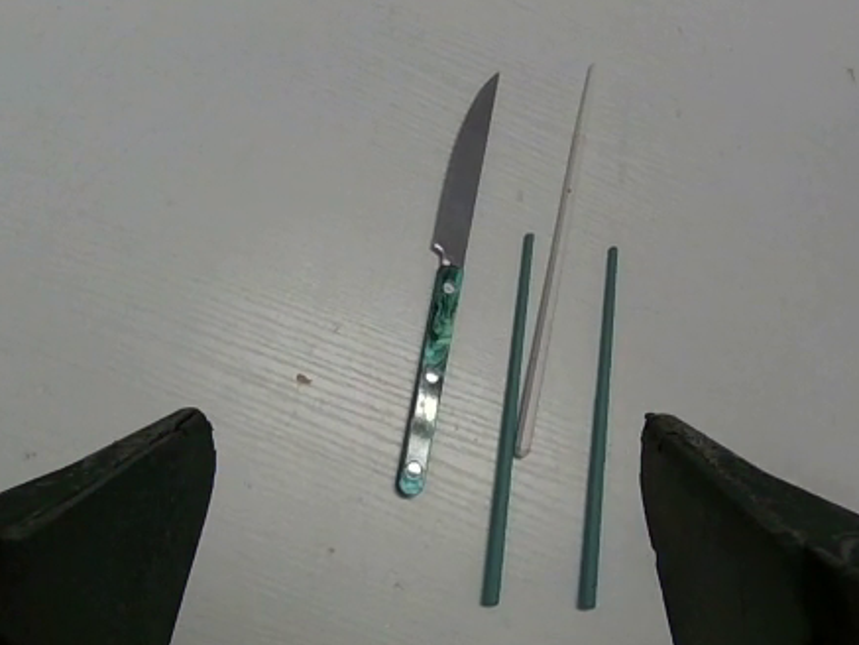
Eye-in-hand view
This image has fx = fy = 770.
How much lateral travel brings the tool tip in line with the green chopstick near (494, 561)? right by 2.5 cm
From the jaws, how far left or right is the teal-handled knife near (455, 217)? right by 0.6 cm
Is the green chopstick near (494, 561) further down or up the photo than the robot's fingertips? down
